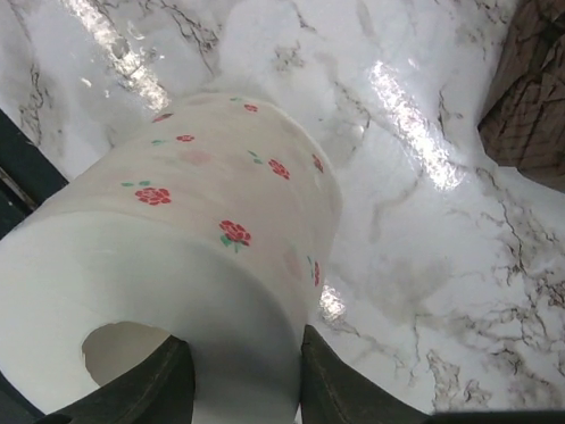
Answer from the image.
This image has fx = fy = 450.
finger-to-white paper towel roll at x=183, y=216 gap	5 centimeters
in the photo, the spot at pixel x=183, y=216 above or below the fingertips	above
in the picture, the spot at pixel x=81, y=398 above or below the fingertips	below
